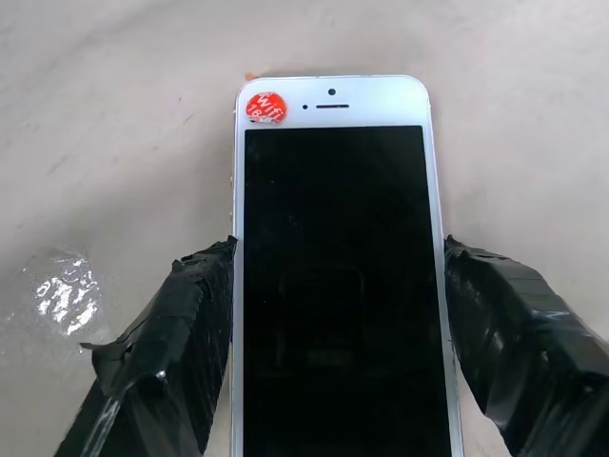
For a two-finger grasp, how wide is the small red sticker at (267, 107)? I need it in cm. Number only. 1.2
